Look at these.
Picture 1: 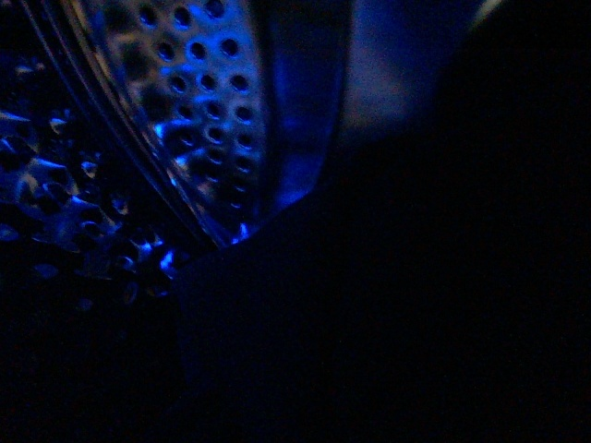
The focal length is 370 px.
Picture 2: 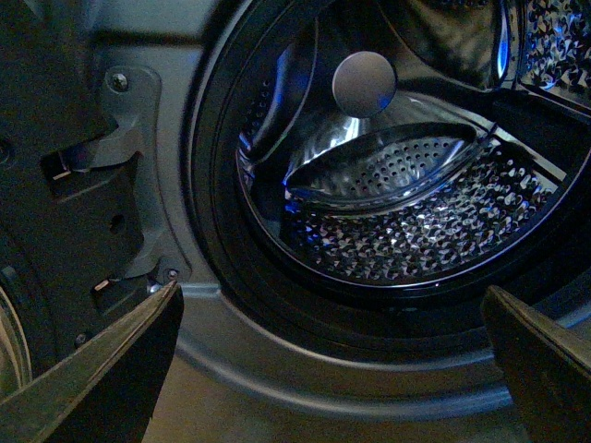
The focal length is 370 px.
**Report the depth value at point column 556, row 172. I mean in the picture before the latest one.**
About 96 mm.

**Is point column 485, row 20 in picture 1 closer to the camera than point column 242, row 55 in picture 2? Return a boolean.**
True

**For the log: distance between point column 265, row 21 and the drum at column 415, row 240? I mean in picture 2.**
About 447 mm.

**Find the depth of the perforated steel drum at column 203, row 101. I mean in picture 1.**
About 203 mm.

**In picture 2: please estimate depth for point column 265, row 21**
About 205 mm.

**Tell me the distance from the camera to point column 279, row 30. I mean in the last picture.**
About 208 mm.

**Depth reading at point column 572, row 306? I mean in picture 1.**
About 78 mm.

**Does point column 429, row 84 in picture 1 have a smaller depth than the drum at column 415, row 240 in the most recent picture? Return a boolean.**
True

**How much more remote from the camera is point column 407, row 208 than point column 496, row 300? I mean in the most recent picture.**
About 551 mm.

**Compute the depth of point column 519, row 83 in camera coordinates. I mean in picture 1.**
About 125 mm.

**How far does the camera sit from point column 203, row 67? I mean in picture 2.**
About 214 mm.

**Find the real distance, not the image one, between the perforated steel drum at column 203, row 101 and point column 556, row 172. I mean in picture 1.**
About 169 mm.

